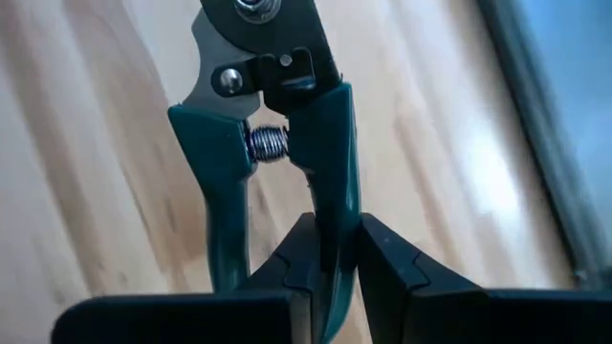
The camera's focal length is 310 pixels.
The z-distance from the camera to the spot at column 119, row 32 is 0.22 m.
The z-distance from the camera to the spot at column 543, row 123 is 0.31 m.
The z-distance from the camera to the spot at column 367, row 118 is 0.27 m.
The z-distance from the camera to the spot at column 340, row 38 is 0.27 m.
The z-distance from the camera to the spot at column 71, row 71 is 0.21 m.
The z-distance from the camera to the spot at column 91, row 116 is 0.21 m.
